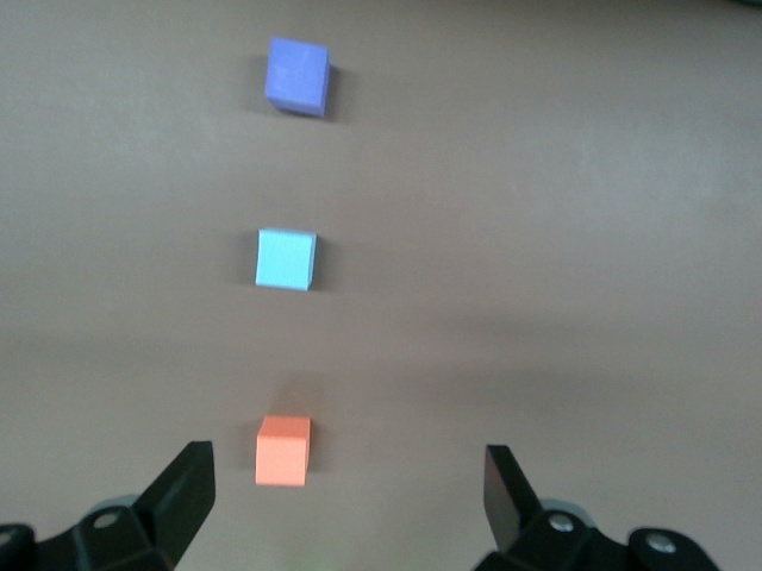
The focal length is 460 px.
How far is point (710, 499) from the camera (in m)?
0.683
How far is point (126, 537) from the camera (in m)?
0.103
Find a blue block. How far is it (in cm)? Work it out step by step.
Location: (298, 64)
Edges: (266, 73), (328, 80)
Size in the image = sqrt((328 - 266)^2 + (80 - 73)^2) = 62 px
Actual size: about 6.5 cm
Distance = focal length * actual size / size in the image = 460 * 6.5 / 62 = 48.2 cm
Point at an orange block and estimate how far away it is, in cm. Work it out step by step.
Location: (283, 434)
Edges: (281, 484), (284, 416)
Size in the image = sqrt((284 - 281)^2 + (484 - 416)^2) = 68 px
Actual size: about 8.3 cm
Distance = focal length * actual size / size in the image = 460 * 8.3 / 68 = 56.1 cm
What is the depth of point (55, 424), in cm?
59.5
